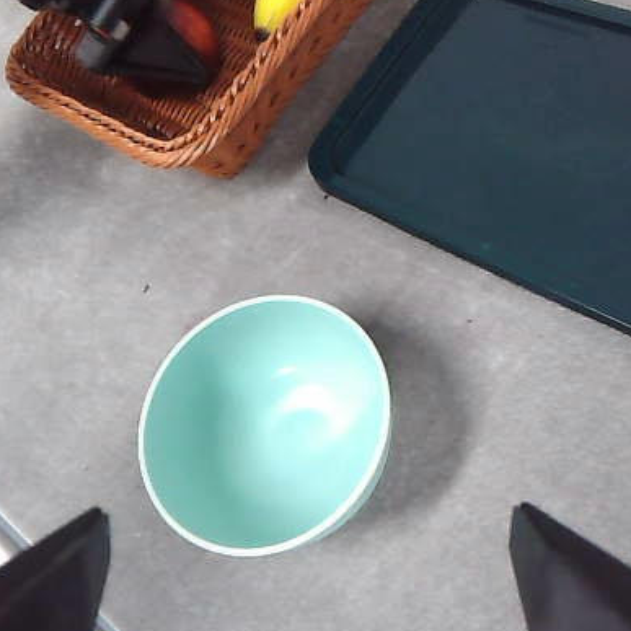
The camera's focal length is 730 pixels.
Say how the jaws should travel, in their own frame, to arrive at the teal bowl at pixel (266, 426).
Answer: Left by 2.3 centimeters; down by 10.1 centimeters; forward by 23.6 centimeters
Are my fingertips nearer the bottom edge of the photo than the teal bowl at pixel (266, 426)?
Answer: Yes
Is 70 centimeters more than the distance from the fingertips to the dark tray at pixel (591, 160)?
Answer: Yes
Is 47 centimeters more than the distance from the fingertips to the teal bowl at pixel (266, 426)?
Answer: Yes
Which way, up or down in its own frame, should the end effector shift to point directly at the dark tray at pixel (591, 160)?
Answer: Up
